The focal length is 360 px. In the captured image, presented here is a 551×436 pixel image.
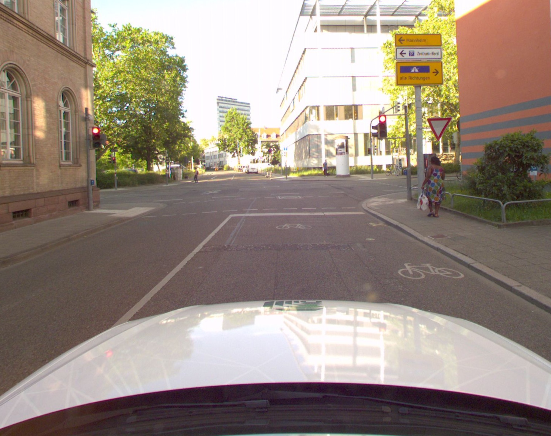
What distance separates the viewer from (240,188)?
24324mm

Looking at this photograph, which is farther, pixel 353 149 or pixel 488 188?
pixel 353 149

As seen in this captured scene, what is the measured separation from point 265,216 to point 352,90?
130 feet

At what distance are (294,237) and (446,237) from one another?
121 inches

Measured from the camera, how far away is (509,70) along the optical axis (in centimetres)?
1277

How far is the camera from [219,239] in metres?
7.76

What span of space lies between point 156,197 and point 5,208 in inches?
427

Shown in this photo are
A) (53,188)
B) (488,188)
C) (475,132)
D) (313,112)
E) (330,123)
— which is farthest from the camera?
(313,112)

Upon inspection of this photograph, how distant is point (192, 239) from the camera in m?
8.08

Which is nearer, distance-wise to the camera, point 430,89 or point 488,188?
point 488,188

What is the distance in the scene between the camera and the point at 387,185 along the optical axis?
2179 centimetres

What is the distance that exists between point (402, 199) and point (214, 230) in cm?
812

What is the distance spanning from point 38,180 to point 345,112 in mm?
45808

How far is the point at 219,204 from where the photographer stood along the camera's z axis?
1485cm

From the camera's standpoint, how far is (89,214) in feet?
44.0

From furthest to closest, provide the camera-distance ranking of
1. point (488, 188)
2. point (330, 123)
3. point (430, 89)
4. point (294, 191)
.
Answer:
point (330, 123)
point (430, 89)
point (294, 191)
point (488, 188)

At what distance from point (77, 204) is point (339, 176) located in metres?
26.2

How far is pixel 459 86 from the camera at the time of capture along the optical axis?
52.4 feet

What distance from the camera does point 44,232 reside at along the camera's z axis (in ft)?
31.6

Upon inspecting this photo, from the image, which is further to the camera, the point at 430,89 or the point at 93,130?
the point at 430,89

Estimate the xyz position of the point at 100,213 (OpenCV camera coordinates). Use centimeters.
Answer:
(-643, -22, 1368)

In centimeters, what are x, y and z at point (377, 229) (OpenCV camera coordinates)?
(245, 24, 862)

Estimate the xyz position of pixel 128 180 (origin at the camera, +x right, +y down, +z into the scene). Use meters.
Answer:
(-14.03, -3.64, 34.83)
